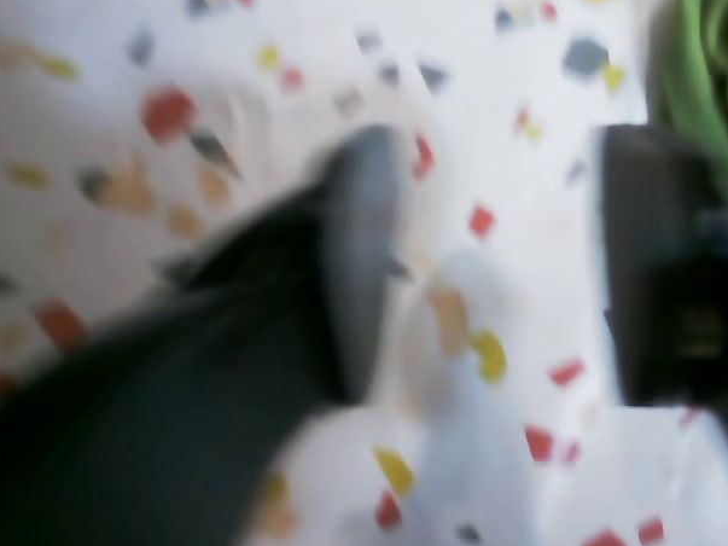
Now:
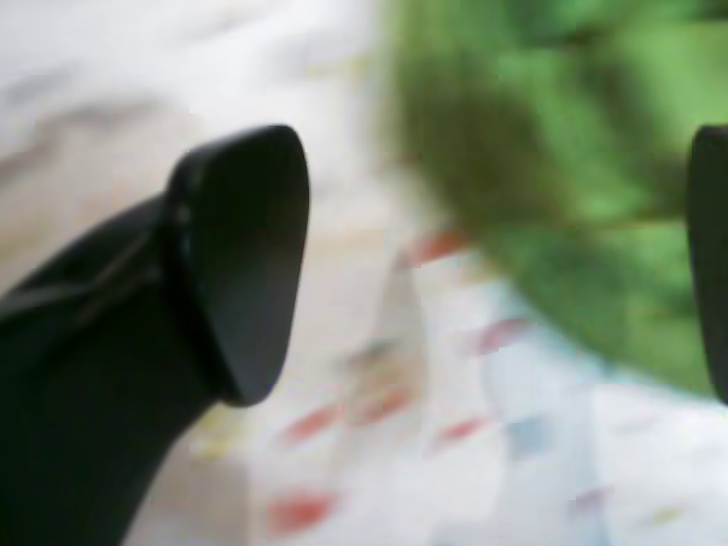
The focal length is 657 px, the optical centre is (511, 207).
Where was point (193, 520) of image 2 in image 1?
[454, 444]
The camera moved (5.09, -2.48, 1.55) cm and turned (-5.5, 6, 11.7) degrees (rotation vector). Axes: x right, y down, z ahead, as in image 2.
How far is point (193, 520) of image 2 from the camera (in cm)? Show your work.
Match in image 1: (454, 444)
Lens distortion: small
Corrected for the turn = (454, 444) rotated by (5.5, -6, -11.7) degrees = (429, 391)
Disparity in x = 429 - 193 = 236 px
Pixels from centre = 429 - 511 = -82 px
Depth = (focal length * move right - pixels from centre * move ahead) / disparity = (657 * 5.09 - (-82) * 1.55) / 236 = (3344.13 - (-127.1)) / 236 = 3471.23 / 236 = 14.7 cm
